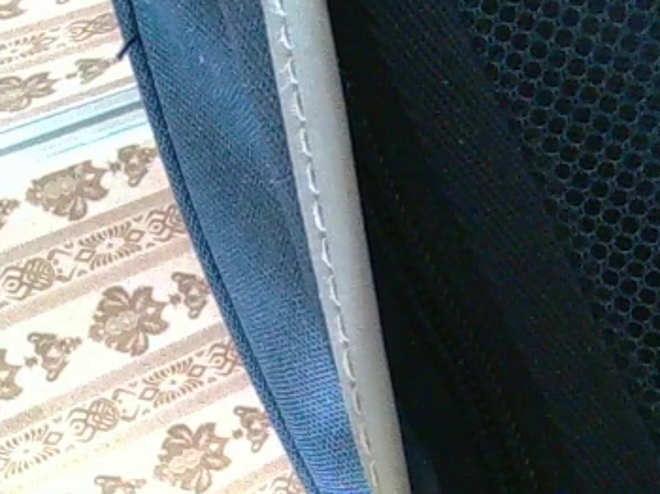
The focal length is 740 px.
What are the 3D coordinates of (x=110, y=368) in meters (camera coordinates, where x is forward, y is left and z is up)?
(0.700, 0.201, -0.112)

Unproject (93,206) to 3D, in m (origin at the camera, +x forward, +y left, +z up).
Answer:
(0.720, 0.221, 0.038)

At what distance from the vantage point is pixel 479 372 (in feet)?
0.337

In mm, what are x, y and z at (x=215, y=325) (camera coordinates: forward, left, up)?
(726, 109, -76)

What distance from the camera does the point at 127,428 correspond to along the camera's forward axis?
694mm

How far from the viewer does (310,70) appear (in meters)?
0.074

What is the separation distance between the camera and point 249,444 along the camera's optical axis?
71.3cm

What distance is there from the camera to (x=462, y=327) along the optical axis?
0.340ft

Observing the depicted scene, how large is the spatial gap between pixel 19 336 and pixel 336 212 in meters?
0.680

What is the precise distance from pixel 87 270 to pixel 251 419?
8.18 inches

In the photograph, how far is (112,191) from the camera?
0.726 m

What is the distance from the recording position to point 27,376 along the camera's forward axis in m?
0.685

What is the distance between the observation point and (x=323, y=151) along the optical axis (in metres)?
0.074

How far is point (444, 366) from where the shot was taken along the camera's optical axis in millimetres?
104
